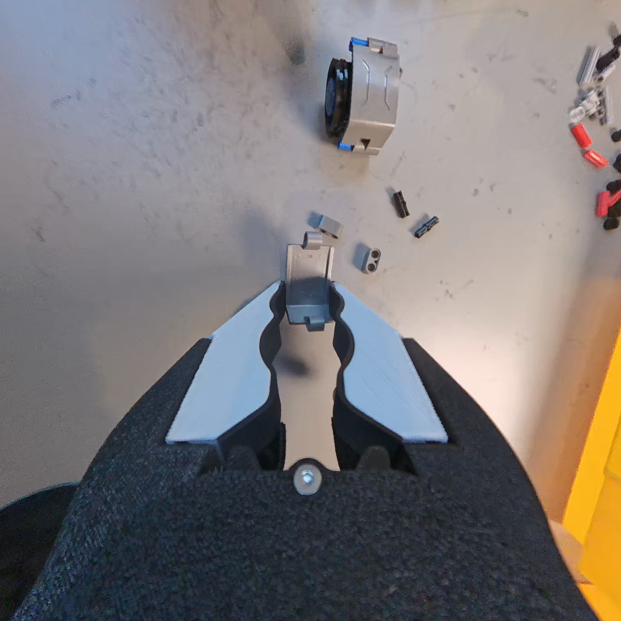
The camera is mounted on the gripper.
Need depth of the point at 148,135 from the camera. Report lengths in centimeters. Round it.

About 14 cm.

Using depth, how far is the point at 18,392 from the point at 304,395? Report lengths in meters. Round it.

About 0.16 m.

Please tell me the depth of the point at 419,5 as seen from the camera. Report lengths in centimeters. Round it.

About 16 cm.

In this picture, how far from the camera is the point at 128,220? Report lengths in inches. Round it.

About 6 in.

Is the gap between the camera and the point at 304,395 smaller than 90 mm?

No.

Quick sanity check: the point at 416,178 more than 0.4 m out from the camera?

No.

